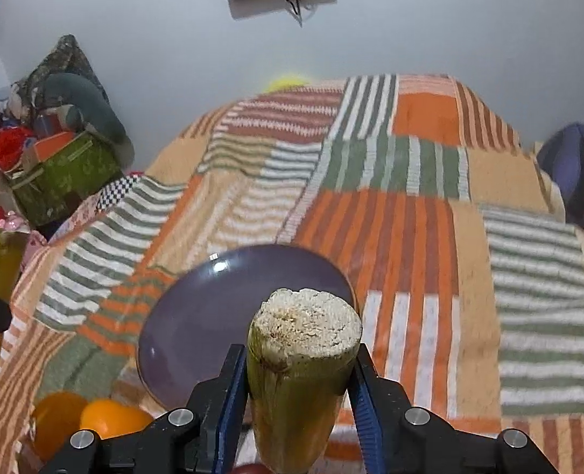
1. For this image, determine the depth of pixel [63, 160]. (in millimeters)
1240 millimetres
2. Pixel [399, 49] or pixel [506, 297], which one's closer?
Pixel [506, 297]
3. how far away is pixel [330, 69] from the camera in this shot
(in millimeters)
1215 millimetres
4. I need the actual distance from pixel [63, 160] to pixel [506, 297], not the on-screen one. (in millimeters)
1640 millimetres
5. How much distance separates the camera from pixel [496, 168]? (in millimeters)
403 millimetres
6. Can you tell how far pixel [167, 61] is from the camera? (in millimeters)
1274 millimetres
